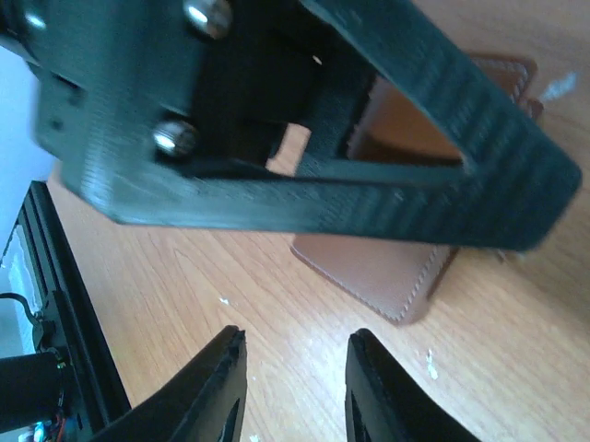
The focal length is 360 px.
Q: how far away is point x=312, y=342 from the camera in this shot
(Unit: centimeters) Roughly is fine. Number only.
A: 19
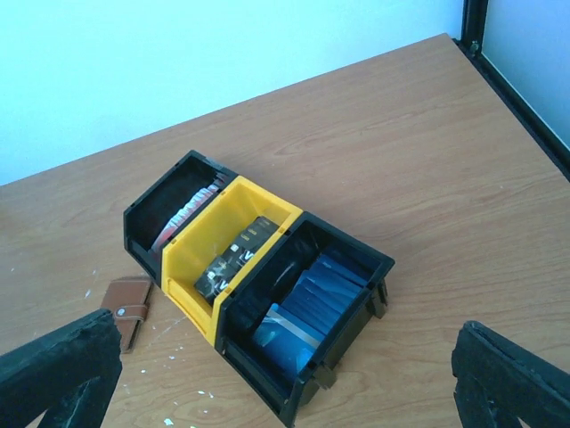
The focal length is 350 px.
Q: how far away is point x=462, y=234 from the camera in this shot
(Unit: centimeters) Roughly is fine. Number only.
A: 41
